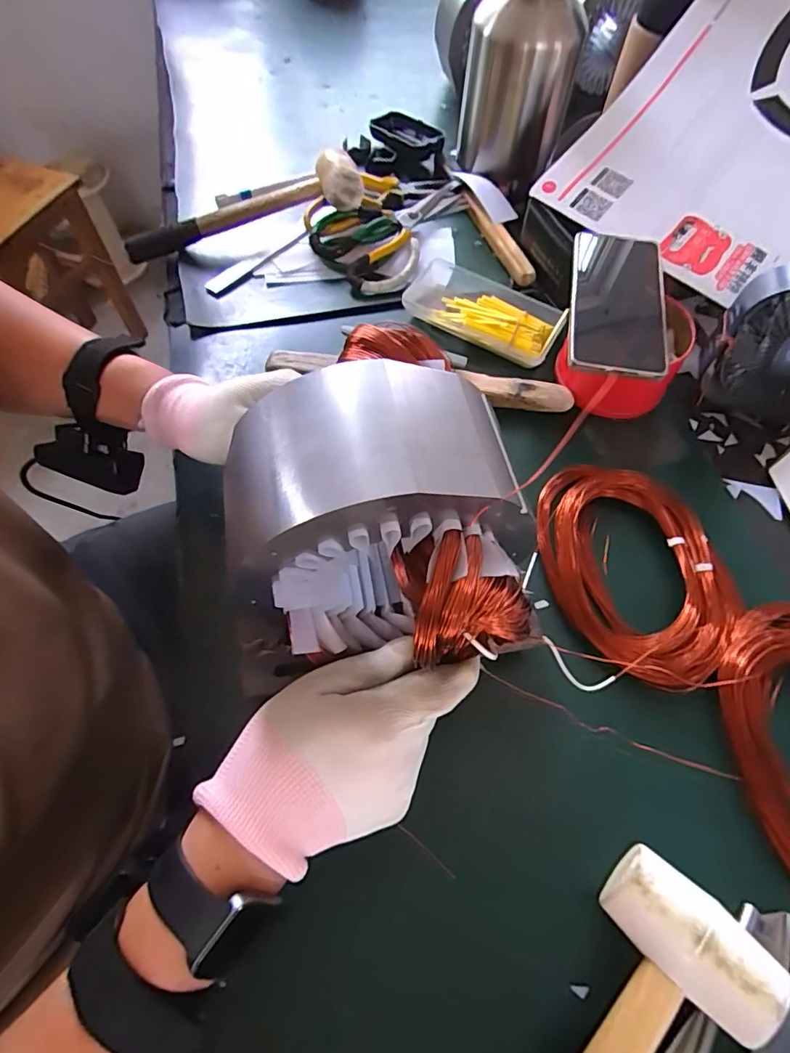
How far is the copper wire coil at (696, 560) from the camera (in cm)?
38.7
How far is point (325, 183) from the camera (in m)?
0.52
